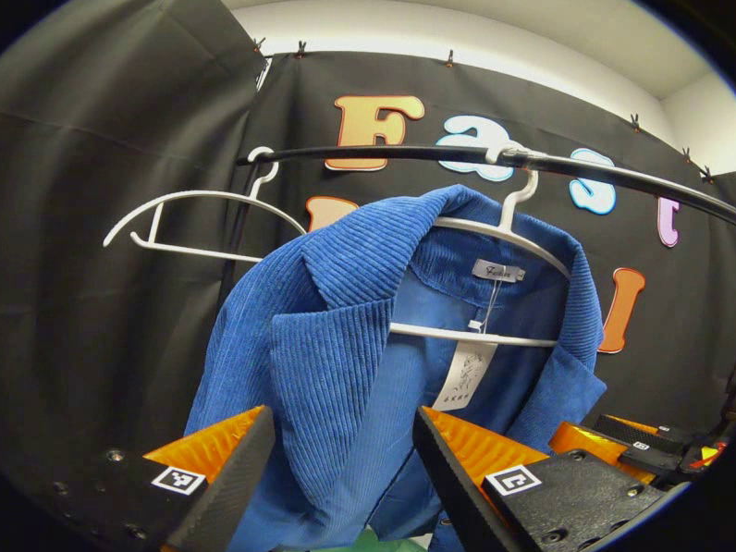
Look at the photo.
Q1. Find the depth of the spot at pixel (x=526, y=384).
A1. 0.244 m

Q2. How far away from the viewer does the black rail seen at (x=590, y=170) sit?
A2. 0.176 m

